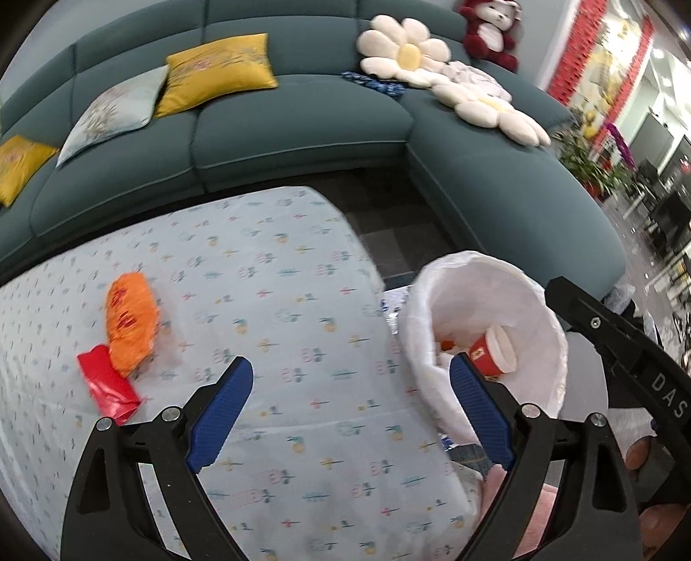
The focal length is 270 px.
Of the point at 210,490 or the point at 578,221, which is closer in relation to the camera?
the point at 210,490

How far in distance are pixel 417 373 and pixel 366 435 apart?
81 millimetres

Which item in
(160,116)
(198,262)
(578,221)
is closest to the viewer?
(198,262)

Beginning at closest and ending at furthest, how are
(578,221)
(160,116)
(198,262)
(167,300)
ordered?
(167,300) → (198,262) → (578,221) → (160,116)

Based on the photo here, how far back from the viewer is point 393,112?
2.506 ft

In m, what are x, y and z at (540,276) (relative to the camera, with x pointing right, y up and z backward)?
(0.427, 0.008, -0.485)

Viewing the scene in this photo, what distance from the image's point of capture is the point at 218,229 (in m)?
0.351

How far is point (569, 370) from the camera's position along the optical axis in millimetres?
474

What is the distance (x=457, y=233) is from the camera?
0.701 m

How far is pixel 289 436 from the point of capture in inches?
8.92

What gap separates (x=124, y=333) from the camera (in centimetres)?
23.3

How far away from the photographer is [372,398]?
25.6cm

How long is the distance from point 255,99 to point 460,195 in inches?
26.62

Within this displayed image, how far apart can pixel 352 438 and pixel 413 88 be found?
1.239m

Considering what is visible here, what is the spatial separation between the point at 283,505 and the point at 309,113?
2.820ft

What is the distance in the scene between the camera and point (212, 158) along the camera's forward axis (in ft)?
2.065

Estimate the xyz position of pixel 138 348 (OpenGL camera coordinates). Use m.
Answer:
(-0.221, -0.073, -0.221)

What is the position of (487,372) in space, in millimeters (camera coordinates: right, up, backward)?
(239, -156, -393)

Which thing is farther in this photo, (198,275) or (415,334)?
(198,275)

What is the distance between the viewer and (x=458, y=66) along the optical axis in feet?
3.241

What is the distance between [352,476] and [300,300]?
0.655 ft

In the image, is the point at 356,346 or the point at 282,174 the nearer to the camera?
the point at 356,346

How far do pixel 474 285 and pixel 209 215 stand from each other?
0.417 m
